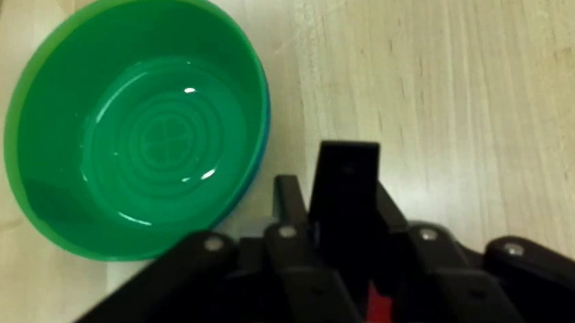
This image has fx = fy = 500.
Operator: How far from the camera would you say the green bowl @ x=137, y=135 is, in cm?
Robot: About 25.4 centimeters from the camera.
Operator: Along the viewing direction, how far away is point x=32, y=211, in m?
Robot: It's roughly 0.210 meters from the lens.
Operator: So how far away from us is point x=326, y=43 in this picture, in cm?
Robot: I'd estimate 26.1 centimeters.
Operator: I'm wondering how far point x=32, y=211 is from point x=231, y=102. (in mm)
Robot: Just about 105 millimeters.
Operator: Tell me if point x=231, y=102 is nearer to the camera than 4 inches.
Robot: Nope
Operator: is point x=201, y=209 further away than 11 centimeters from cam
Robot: Yep
